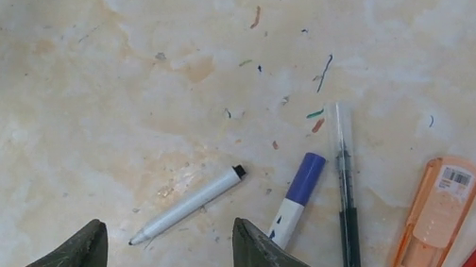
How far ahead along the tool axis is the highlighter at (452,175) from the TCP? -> 5.8 cm.
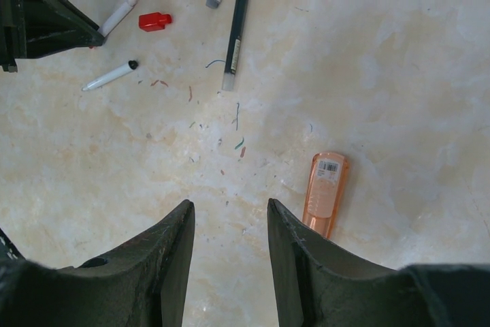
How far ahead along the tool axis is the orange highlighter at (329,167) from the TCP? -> 5.9 cm.
